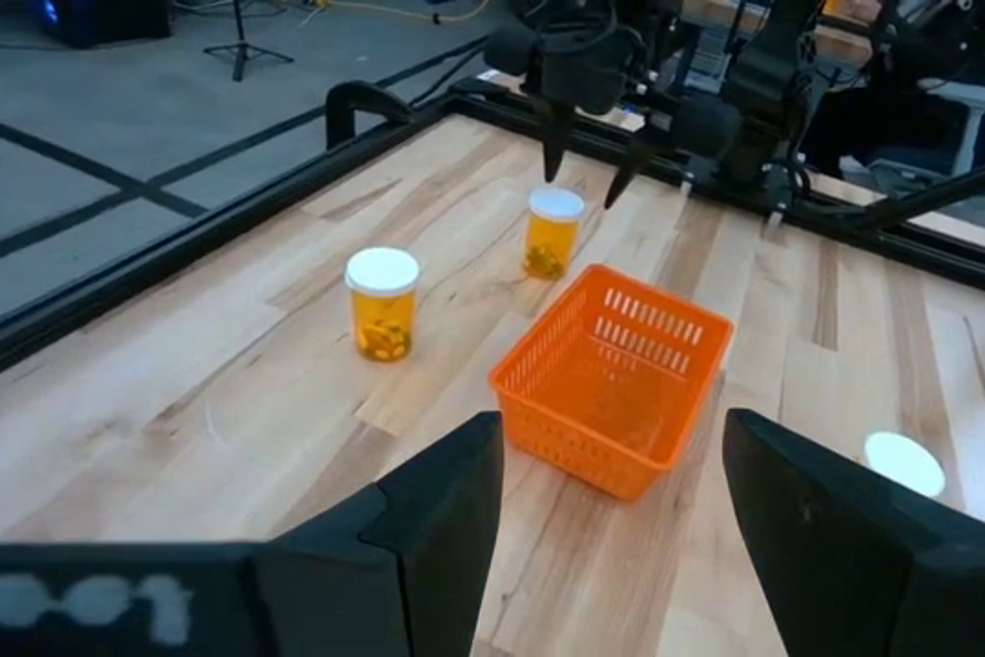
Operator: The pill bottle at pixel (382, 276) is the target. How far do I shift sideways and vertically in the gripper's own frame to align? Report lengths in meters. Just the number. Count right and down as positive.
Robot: [-0.125, 0.037]
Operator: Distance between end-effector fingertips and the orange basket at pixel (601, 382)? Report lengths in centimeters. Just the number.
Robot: 31.7
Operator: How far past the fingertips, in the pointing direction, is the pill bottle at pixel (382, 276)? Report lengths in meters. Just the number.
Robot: 0.261
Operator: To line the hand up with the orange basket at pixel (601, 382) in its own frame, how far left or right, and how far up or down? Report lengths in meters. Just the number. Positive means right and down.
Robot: [0.014, 0.123]
